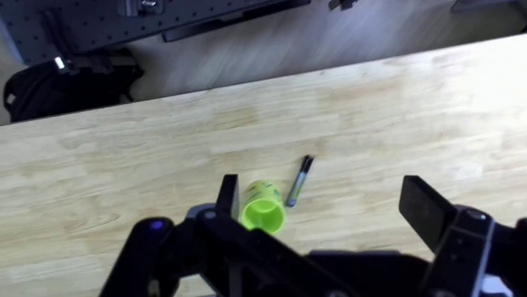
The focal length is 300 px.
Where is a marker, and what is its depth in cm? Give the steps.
Position in the image: (299, 182)
Edge pixels: (288, 207), (310, 155)
Size in the image = sqrt((310 - 288)**2 + (207 - 155)**2) = 56 px
Actual size ~ 12.8 cm
Depth = focal length * actual size / size in the image = 300 * 12.8 / 56 = 68.6 cm
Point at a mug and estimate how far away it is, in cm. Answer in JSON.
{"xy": [263, 215], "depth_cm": 67.9}
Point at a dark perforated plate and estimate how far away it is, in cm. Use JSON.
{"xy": [95, 24], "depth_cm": 49.8}
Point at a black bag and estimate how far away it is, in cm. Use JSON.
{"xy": [74, 84], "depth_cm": 92.0}
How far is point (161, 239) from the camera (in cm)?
10.0
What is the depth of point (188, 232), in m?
0.113
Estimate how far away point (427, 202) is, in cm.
13.5
